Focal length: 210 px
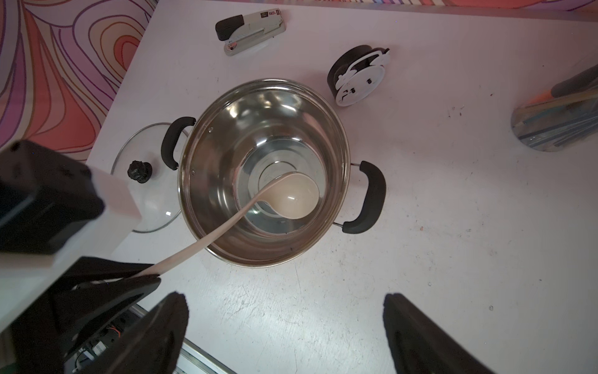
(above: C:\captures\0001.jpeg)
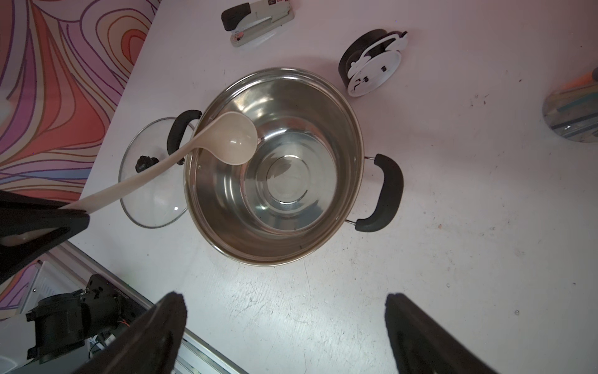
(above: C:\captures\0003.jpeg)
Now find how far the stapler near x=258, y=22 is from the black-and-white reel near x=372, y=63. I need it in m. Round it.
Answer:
0.29 m
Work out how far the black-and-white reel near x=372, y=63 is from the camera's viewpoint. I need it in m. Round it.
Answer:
0.32 m
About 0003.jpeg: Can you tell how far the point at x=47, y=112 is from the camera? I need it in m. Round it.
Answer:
0.50 m
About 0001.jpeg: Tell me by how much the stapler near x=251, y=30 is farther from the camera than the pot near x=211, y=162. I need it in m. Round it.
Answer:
0.08 m
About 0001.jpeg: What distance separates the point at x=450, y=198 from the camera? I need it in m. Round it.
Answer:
0.34 m
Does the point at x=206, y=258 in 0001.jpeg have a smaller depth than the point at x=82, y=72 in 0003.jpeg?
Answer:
yes
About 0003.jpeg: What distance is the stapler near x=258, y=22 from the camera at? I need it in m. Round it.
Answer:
0.46 m
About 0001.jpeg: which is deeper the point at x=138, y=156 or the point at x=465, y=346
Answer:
the point at x=138, y=156
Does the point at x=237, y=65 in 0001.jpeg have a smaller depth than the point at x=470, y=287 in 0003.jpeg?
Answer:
no
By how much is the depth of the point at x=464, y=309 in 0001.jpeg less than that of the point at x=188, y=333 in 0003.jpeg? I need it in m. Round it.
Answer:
0.10 m
